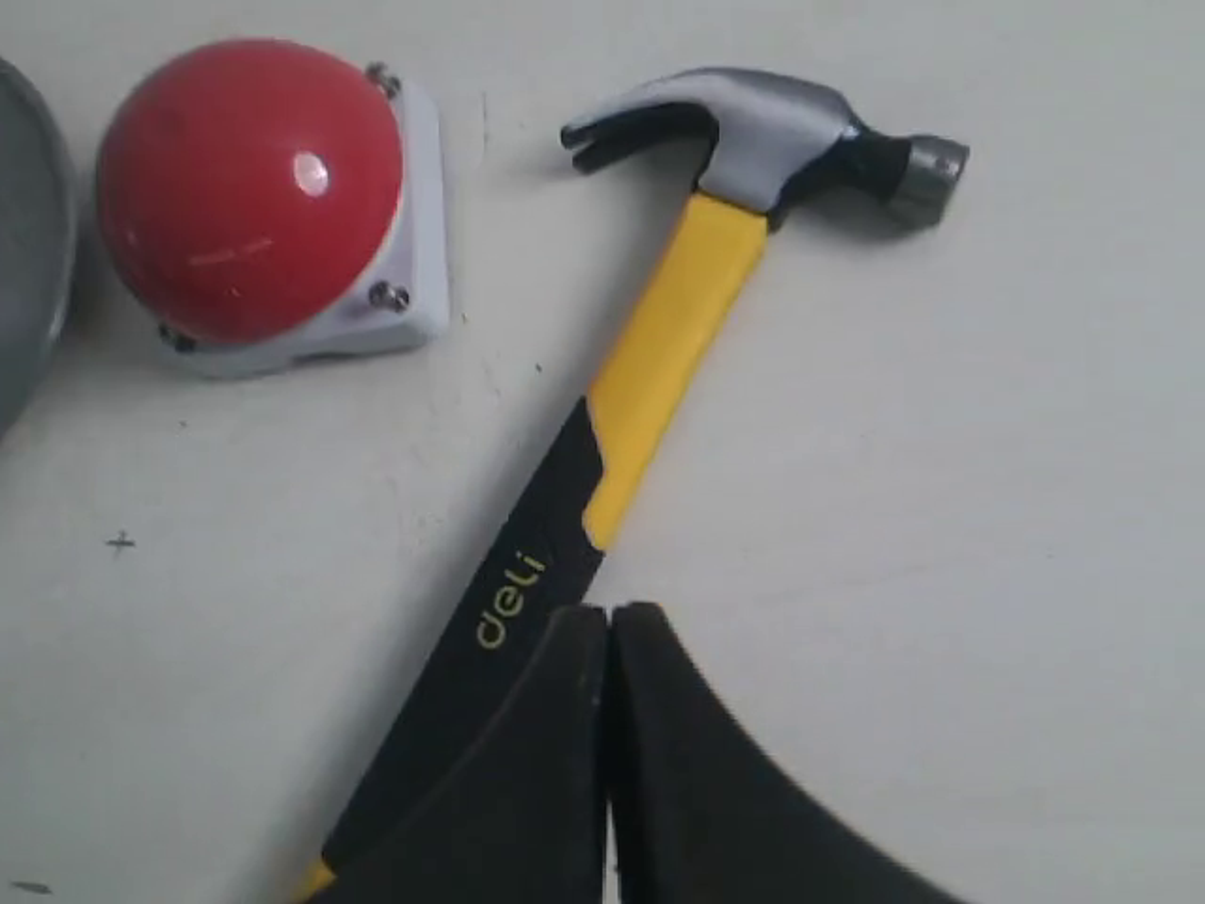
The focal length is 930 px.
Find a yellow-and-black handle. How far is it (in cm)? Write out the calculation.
Pixel: (541, 564)
Opposite edges: (498, 536), (587, 587)
Apparent size = √((587 − 498)² + (587 − 536)²) = 103 px
True size ≈ 2.7 cm
Depth = focal length × true size ÷ apparent size = 930 × 2.7 ÷ 103 = 24.4 cm
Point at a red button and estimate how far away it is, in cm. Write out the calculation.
Pixel: (249, 170)
Opposite edges: (98, 191), (400, 191)
Apparent size = 400 − 98 = 302 px
True size ≈ 7.9 cm
Depth = focal length × true size ÷ apparent size = 930 × 7.9 ÷ 302 = 24.3 cm
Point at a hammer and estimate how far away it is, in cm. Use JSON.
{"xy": [787, 140], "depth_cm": 25.2}
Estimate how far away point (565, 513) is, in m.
0.25
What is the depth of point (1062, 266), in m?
0.25
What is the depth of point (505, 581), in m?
0.25
